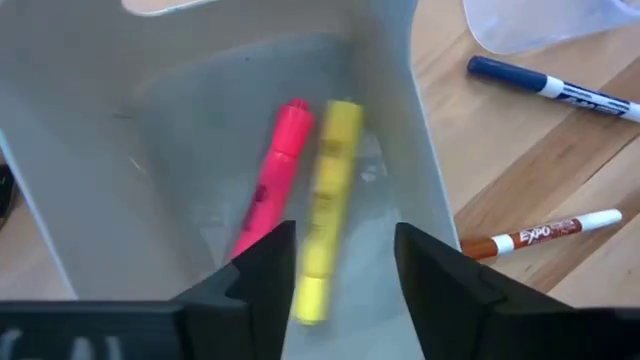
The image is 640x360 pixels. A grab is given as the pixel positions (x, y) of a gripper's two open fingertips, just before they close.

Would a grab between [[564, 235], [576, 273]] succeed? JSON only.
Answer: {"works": false, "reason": "finger_hits_object"}

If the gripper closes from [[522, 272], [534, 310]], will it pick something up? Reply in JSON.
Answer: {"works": false, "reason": "misses"}

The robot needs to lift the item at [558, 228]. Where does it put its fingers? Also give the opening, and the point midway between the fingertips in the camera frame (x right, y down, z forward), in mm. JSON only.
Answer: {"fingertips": [[538, 207], [543, 253]], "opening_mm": 31, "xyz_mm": [140, 30, 206]}

